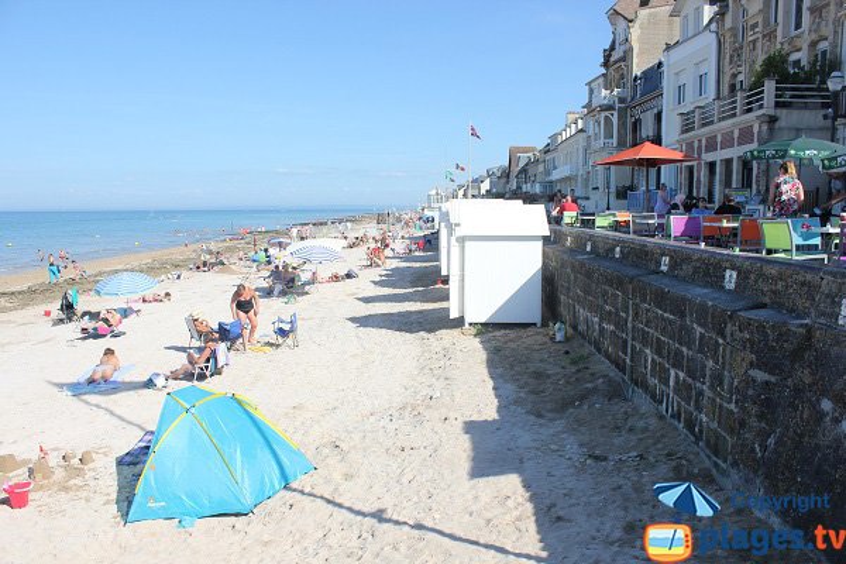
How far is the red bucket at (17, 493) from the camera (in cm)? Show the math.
Edges: (3, 490), (30, 490)
Actual size: about 27.3 cm
Apparent size = 30 - 3 = 27 px
Focal length: about 610 px
Distance = focal length * actual size / apparent size = 610 * 27.3 / 27 = 616.8 cm
